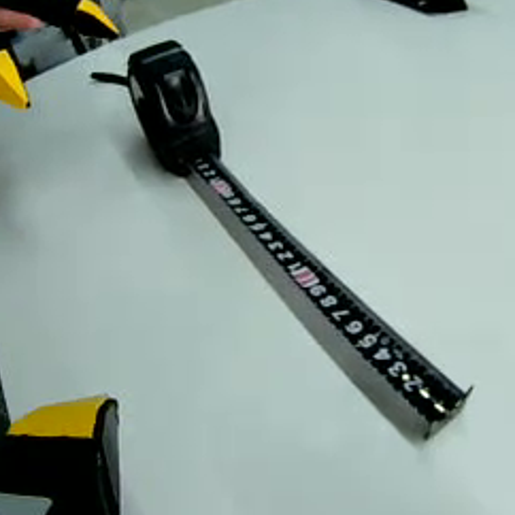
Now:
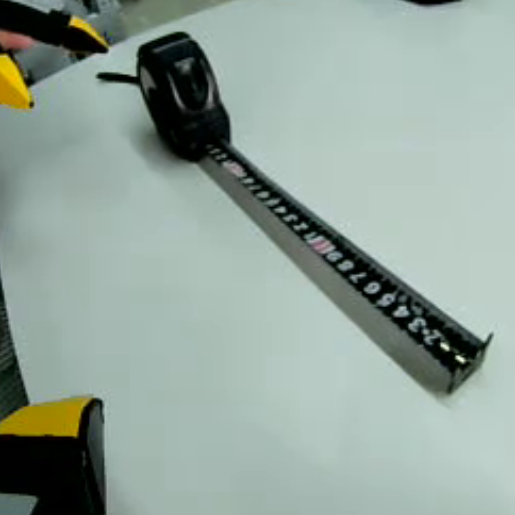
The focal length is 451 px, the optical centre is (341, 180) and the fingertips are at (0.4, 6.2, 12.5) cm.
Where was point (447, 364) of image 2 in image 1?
[426, 413]
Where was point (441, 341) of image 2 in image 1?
[421, 388]
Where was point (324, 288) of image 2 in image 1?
[306, 322]
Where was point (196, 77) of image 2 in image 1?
[185, 91]
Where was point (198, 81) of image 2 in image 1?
[188, 95]
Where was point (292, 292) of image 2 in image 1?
[274, 320]
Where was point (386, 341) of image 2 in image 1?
[365, 383]
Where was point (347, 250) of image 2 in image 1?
[331, 284]
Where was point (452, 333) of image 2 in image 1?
[433, 380]
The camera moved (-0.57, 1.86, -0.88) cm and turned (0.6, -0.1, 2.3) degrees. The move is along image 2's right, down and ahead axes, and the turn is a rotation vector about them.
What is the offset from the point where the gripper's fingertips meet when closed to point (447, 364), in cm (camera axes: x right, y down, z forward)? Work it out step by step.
Match in image 1: (426, 413)
Lens distortion: too large to triangulate
Estimated depth ≈ 17.5 cm
Right of the camera ≈ 4.5 cm
Down from the camera ≈ 7.8 cm
Offset = (right, down, depth) - fingertips = (4.5, 7.8, 17.5) - (0.4, 6.2, 12.5) = (4.1, 1.6, 5.0) cm
Would closing now pinch that exact spot? no
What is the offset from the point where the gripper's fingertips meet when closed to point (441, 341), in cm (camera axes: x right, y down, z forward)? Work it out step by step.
Match in image 1: (421, 388)
Lens distortion: too large to triangulate
Estimated depth ≈ 18.4 cm
Right of the camera ≈ 4.4 cm
Down from the camera ≈ 7.0 cm
Offset = (right, down, depth) - fingertips = (4.4, 7.0, 18.4) - (0.4, 6.2, 12.5) = (4.0, 0.8, 5.9) cm
Would closing now pinch that exact spot? no
